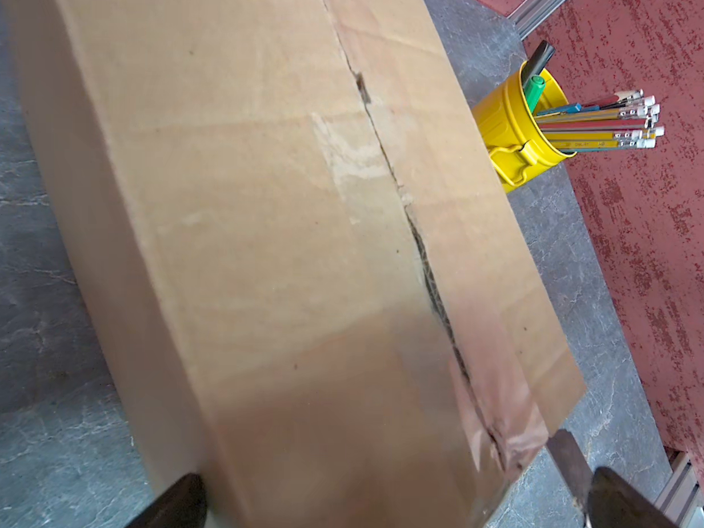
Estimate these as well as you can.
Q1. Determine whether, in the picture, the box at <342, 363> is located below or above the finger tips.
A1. above

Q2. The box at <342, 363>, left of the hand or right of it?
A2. left

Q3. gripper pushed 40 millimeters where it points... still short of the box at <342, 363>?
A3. no

